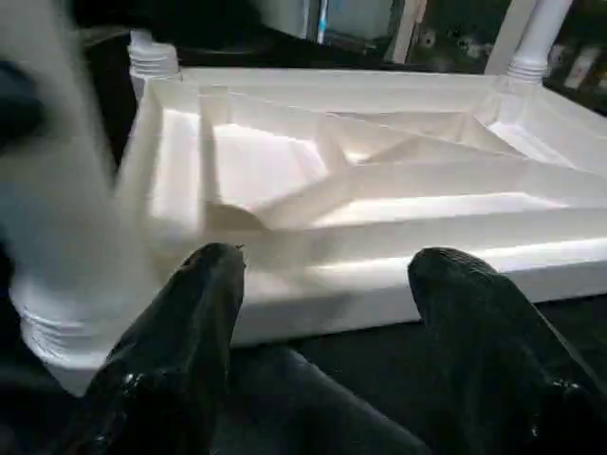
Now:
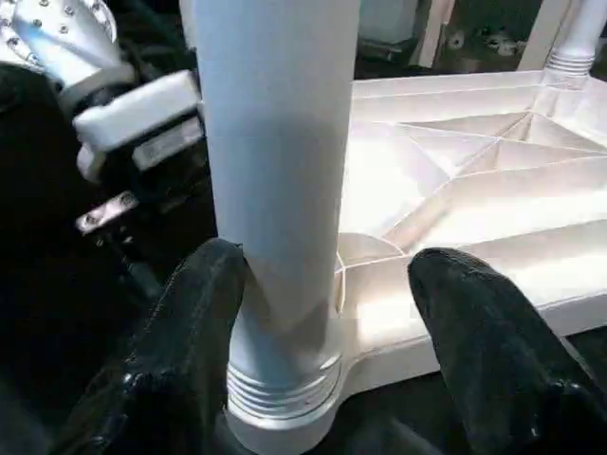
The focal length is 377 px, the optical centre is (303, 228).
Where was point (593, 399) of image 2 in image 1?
on the gripper
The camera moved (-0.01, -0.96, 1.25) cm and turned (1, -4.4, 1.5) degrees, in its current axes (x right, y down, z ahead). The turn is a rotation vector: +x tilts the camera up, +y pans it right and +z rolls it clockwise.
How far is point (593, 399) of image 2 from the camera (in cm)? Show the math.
Match in image 1: it moves with the camera, so can't triangulate
Depth by eye: about 5.8 cm
